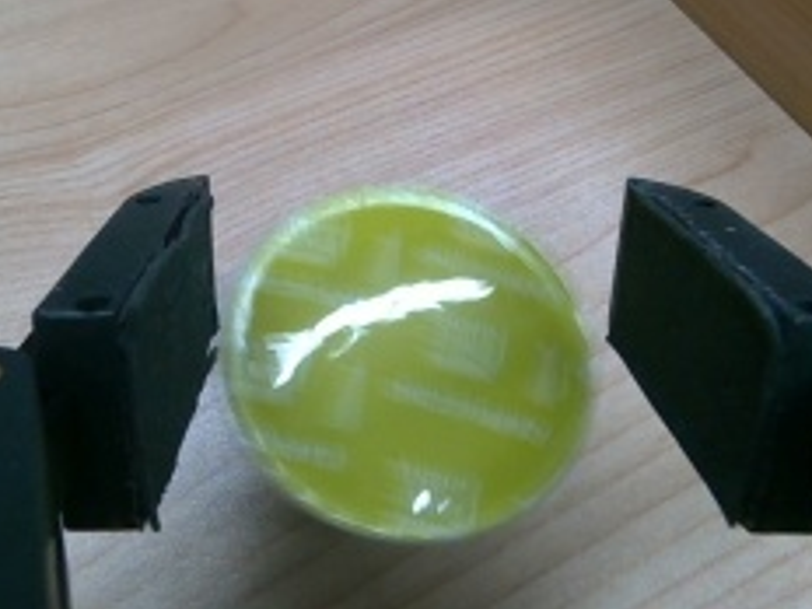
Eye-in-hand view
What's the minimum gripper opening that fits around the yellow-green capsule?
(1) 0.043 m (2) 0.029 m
1
